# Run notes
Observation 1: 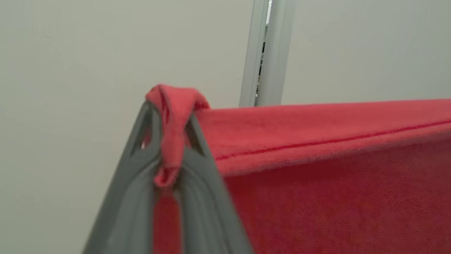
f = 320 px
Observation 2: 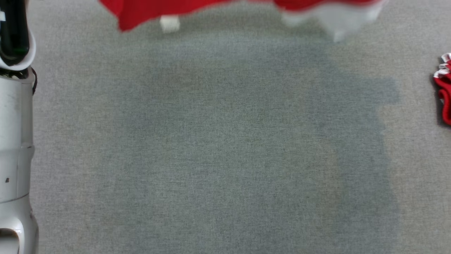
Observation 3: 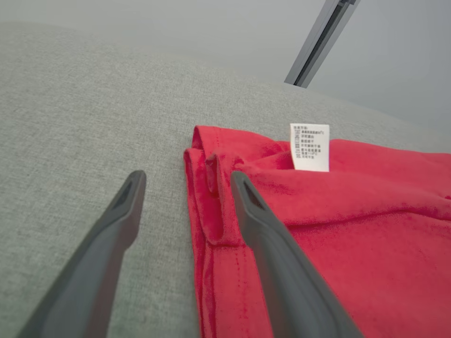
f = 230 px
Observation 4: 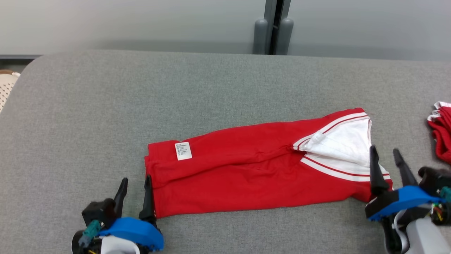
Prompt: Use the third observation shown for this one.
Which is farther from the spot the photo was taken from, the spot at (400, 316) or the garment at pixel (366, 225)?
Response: My answer is the garment at pixel (366, 225).

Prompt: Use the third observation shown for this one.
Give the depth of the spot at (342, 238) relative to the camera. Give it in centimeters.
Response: The spot at (342, 238) sits about 15.7 centimetres away.

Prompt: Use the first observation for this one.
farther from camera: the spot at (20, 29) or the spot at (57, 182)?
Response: Probably the spot at (57, 182).

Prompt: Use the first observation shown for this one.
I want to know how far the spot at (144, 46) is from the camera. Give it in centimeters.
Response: I'd estimate 44.1 centimetres.

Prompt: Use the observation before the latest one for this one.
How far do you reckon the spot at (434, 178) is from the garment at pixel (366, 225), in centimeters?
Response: Looks like 11.6 centimetres.

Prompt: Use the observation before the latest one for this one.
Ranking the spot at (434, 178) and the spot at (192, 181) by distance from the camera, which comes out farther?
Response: That would be the spot at (434, 178).

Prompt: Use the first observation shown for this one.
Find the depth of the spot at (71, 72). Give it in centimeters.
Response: Maybe 39.9 centimetres.

